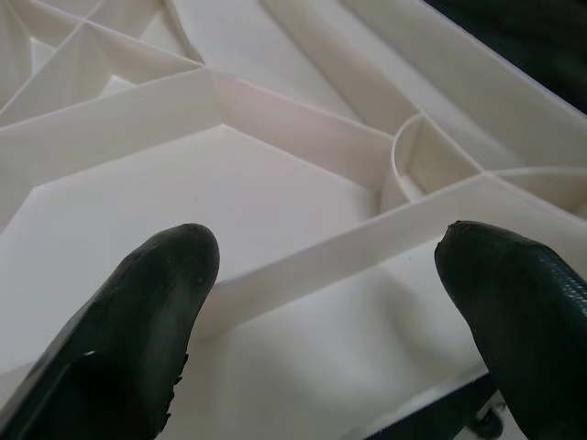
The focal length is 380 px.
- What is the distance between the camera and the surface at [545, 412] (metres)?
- That's 0.062 m.
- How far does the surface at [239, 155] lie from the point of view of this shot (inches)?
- Somewhere near 7.1 in.
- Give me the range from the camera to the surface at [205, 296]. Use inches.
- The depth is 3.7 in.
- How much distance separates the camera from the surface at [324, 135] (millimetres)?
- Around 164 mm.
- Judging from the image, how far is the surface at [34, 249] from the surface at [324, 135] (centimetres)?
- It's about 12.9 cm.
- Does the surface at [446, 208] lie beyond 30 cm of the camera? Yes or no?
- No.
